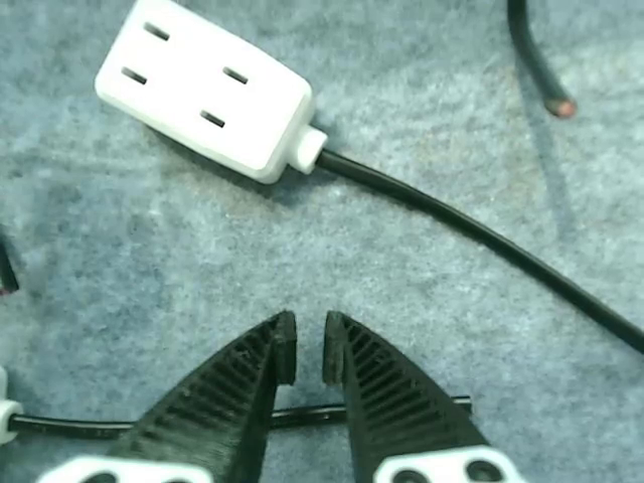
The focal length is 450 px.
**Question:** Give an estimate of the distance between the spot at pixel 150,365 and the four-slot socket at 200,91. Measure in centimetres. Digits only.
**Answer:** 8.0

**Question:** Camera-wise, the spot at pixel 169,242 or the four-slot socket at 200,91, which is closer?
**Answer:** four-slot socket at 200,91

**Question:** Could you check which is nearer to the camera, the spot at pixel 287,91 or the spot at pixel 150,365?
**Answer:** spot at pixel 287,91

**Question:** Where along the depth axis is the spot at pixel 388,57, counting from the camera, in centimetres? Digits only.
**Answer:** 12.8

